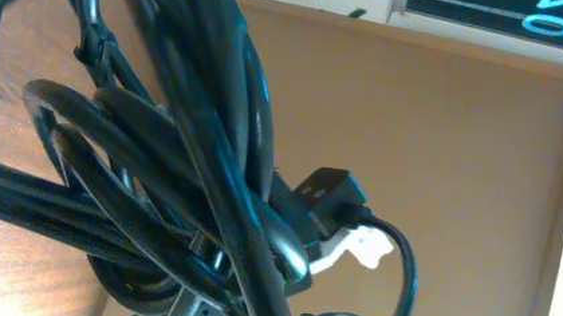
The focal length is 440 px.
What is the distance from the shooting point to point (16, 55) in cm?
50.6

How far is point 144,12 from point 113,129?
1.09 inches

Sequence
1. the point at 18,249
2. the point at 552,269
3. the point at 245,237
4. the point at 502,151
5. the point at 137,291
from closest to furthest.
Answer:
the point at 245,237 < the point at 137,291 < the point at 18,249 < the point at 552,269 < the point at 502,151

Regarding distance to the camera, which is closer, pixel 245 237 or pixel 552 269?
pixel 245 237

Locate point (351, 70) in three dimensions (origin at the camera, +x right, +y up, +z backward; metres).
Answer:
(0.147, 0.182, -0.917)

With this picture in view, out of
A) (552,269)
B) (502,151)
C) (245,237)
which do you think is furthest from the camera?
(502,151)

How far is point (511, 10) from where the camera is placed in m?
0.814

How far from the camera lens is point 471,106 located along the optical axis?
0.862 metres

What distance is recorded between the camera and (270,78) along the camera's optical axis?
0.939 metres

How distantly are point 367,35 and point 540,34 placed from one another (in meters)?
0.337

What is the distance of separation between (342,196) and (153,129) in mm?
176

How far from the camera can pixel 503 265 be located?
0.794m

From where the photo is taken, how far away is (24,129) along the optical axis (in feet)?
1.784

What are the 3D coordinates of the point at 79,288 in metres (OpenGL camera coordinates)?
(-0.355, -0.230, -0.757)

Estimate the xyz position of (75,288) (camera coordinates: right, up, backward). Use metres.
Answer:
(-0.355, -0.226, -0.743)

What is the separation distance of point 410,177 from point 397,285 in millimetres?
212

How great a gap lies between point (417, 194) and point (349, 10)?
404 mm

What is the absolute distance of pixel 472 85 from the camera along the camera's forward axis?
871mm

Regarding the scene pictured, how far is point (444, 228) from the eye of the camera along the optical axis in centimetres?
82.1

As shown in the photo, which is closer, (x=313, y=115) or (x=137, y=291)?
(x=137, y=291)

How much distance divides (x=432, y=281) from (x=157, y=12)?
0.825 m

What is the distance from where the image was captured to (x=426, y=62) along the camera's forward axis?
2.940 feet
